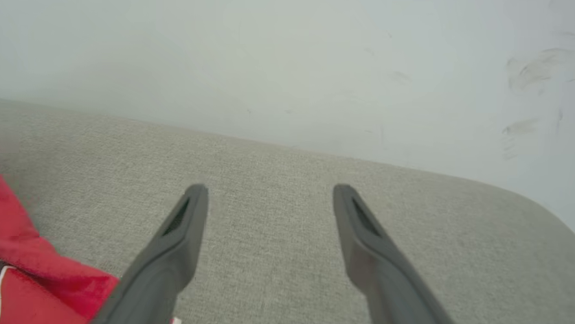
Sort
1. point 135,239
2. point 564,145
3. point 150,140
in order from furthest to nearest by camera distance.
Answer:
point 564,145, point 150,140, point 135,239

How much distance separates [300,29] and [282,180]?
0.923 feet

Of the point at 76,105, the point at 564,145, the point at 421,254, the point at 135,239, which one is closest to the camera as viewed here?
the point at 135,239

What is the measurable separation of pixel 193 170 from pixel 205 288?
0.466 ft

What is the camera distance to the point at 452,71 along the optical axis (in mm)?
503

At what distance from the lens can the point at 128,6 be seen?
506mm

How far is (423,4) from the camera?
46.4 centimetres

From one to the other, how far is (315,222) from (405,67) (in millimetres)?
344

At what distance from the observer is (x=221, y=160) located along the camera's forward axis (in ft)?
1.13

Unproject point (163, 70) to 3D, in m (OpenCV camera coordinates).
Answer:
(-0.219, -0.162, 0.551)

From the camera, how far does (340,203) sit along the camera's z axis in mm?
99

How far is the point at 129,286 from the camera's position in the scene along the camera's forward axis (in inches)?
2.67

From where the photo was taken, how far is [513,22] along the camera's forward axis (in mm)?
463

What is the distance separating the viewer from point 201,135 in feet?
1.32

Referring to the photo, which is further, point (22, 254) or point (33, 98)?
point (33, 98)

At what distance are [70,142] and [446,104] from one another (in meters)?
0.54

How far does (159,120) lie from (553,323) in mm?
607

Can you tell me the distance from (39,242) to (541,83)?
650mm

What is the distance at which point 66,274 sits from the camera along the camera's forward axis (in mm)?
173

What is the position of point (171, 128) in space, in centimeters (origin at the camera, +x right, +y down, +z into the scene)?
(-15.5, -4.5, 41.3)

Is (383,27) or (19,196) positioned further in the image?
(383,27)

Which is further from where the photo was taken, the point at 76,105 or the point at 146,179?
the point at 76,105

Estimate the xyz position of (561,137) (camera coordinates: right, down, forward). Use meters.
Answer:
(0.447, -0.040, 0.532)
